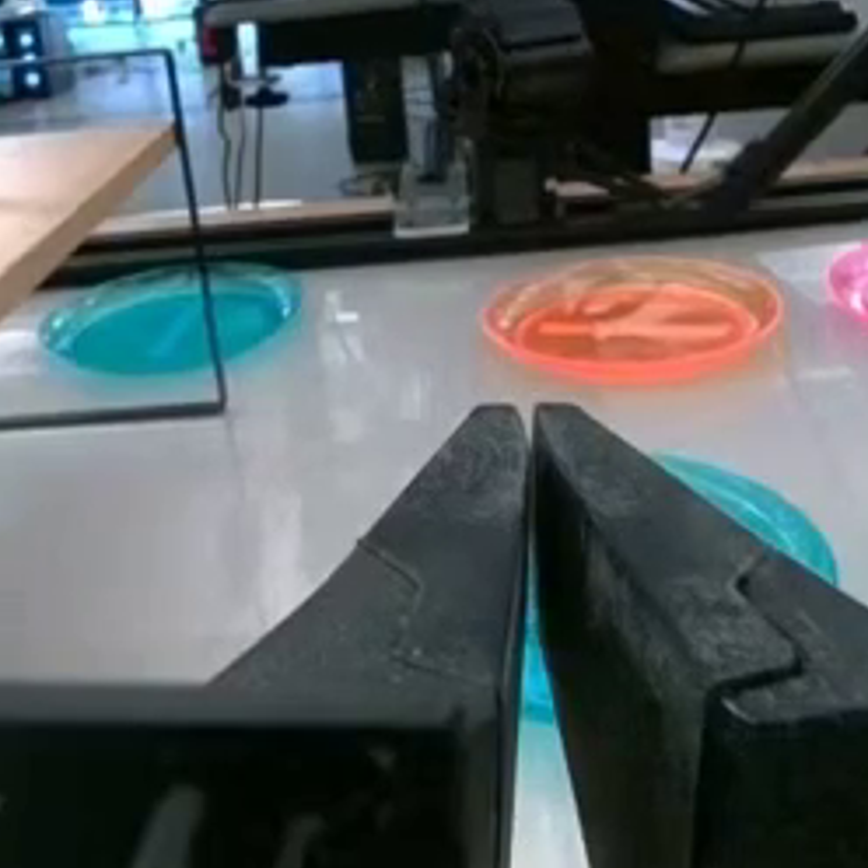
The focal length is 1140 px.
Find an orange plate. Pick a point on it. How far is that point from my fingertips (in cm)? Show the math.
Where the fingertips would meet: at (526, 474), depth: about 11.0 cm
Orange plate: at (628, 320), depth: about 60.6 cm
Forward = object depth - fingertip depth = 60.6 - 11.0 = 49.6 cm
Right of the fingertips: about 10.0 cm
Down from the fingertips: about 0.5 cm
Straight-line distance = sqrt(forward^2 + right^2 + down^2) = sqrt(49.6^2 + 10.0^2 + 0.5^2) = 50.6 cm
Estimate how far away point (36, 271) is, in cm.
33.9
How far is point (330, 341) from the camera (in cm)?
62.4
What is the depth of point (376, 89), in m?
1.103
